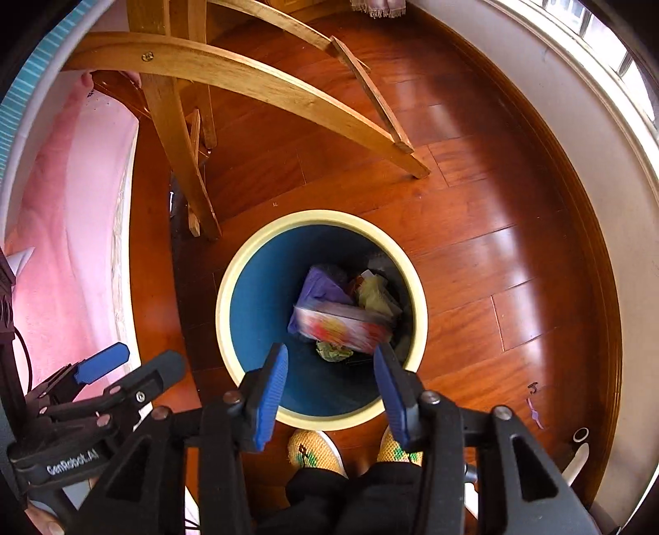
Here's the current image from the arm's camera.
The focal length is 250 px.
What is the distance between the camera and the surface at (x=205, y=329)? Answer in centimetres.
57.7 cm
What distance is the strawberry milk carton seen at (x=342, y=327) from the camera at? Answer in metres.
0.365 m
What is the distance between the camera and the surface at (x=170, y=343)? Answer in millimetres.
376 mm
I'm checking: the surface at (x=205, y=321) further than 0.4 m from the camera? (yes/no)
Yes
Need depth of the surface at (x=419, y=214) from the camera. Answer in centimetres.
47.2 cm
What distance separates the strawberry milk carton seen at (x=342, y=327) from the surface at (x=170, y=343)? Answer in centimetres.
30.7 cm
